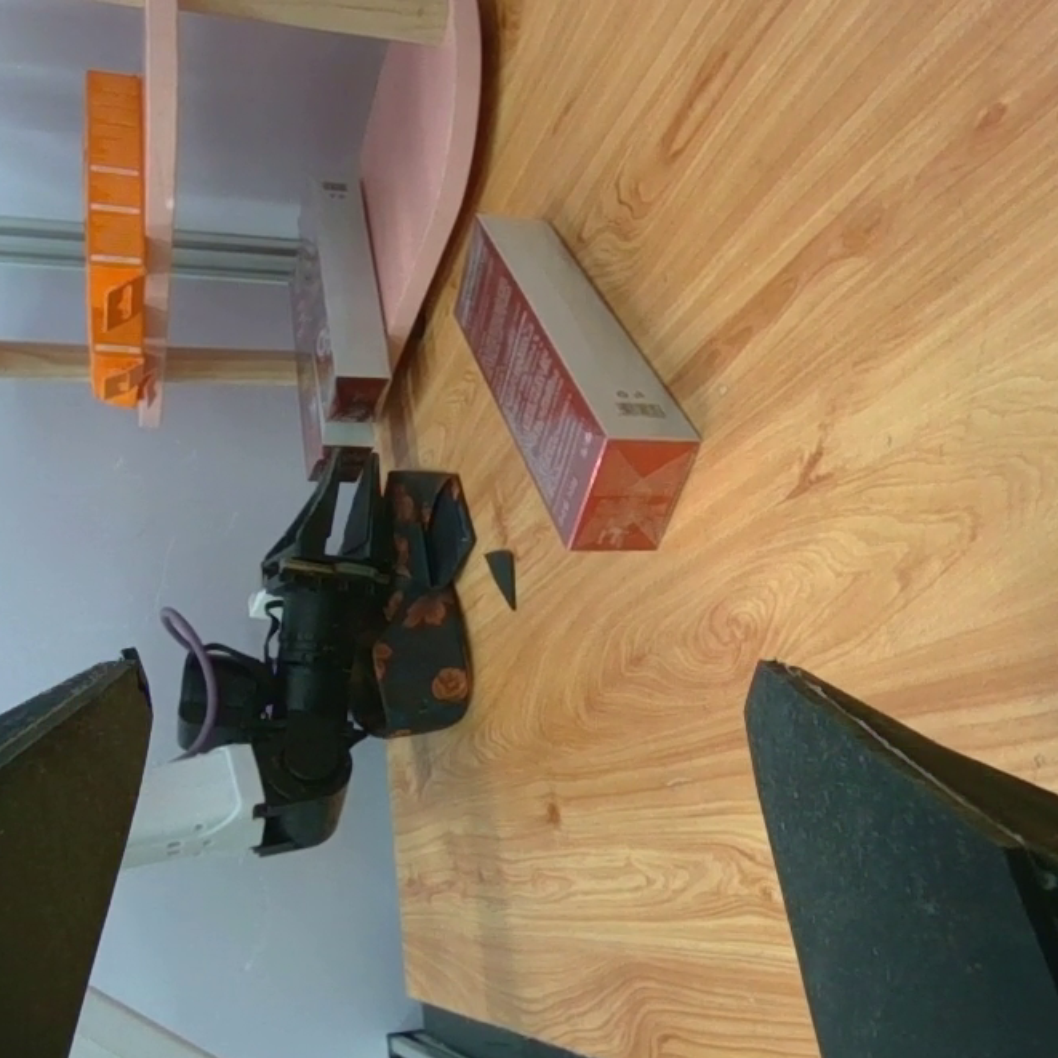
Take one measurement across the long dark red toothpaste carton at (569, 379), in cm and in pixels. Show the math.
Actual span ~ 6.7 cm
Opposite edges: (503, 412), (636, 348)
Span in the image = sqrt((636 - 503)**2 + (412 - 348)**2) = 148 px
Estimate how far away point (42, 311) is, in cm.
96.4
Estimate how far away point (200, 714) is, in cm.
70.8
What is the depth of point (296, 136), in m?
0.859
